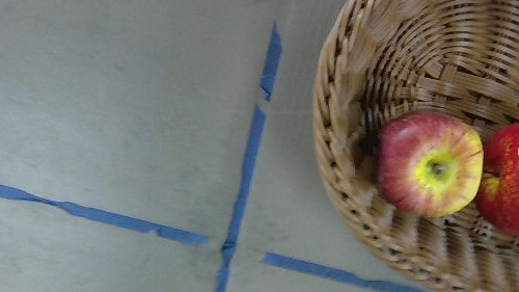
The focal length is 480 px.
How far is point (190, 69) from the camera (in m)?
0.35
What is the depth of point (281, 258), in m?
0.38
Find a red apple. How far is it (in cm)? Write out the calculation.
Location: (432, 153)
Endpoints: (430, 111), (430, 216)
Apparent span = 216 - 111 = 105 px
Actual span ≈ 6.5 cm
Depth = focal length × actual span / apparent span = 480 × 6.5 / 105 = 29.7 cm
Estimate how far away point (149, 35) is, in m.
0.35
